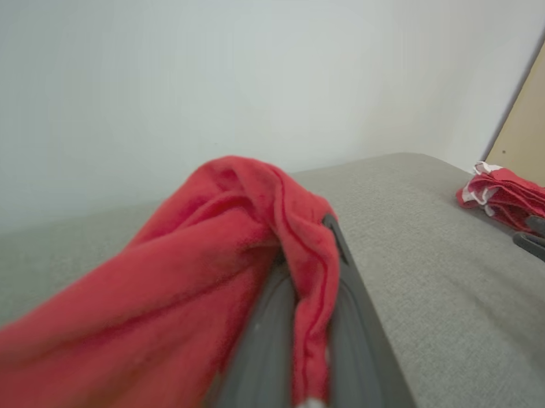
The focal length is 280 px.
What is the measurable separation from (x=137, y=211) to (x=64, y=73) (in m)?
0.193

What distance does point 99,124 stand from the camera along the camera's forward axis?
0.381 metres

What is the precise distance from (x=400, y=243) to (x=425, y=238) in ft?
0.132

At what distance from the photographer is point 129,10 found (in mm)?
336

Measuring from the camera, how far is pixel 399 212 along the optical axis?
338 mm

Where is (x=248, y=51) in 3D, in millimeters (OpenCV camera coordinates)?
(-37, -235, 433)

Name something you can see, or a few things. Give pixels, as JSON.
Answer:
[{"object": "red garment", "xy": [198, 243]}]

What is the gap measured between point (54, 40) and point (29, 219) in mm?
223

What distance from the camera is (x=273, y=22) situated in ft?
1.410

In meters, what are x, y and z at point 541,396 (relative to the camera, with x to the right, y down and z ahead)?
(0.177, 0.129, 0.162)

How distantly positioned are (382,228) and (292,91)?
1.067 ft

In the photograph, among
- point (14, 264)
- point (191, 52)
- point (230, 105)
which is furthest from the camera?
point (230, 105)

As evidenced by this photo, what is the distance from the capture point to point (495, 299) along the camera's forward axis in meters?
0.227

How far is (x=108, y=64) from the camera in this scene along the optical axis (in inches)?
13.93

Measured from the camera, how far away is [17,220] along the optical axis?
1.258ft

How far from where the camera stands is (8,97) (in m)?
0.320

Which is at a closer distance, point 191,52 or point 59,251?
point 59,251

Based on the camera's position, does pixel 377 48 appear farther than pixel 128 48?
Yes
